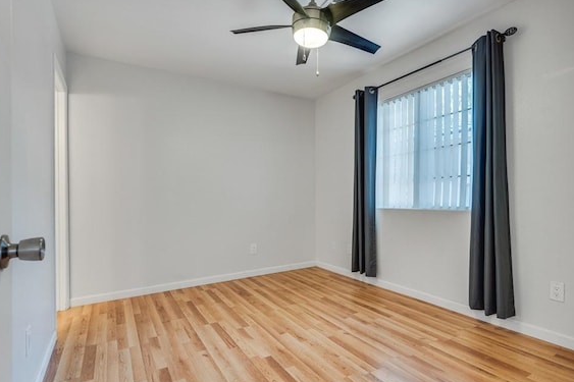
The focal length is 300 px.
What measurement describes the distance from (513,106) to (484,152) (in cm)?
38

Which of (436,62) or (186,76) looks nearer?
(436,62)

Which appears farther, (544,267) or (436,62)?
(436,62)

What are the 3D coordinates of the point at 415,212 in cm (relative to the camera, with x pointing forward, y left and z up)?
(294, -129, -22)

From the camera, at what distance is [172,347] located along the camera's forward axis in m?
2.04

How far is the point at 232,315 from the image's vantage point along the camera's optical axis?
2586 millimetres

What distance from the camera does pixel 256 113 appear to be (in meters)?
3.98

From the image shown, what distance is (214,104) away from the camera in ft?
12.1

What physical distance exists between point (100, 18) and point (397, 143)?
290 cm

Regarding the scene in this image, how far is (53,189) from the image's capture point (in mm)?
2159

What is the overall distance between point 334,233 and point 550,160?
247 cm

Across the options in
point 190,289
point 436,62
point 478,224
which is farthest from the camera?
point 190,289

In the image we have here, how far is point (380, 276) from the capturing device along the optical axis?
10.8ft

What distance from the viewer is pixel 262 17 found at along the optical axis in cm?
243

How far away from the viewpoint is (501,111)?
7.24ft

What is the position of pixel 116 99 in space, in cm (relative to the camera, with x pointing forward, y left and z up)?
(314, 176, 94)

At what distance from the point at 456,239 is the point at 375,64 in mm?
2034

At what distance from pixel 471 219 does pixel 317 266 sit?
2.40 meters

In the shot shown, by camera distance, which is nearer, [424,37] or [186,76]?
[424,37]

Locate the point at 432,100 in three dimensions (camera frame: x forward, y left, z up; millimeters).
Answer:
(2778, -1375, 851)

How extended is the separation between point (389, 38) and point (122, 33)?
2366 millimetres

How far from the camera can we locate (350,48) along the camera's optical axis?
290 centimetres

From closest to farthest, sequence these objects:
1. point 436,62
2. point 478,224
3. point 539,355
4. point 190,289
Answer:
point 539,355, point 478,224, point 436,62, point 190,289
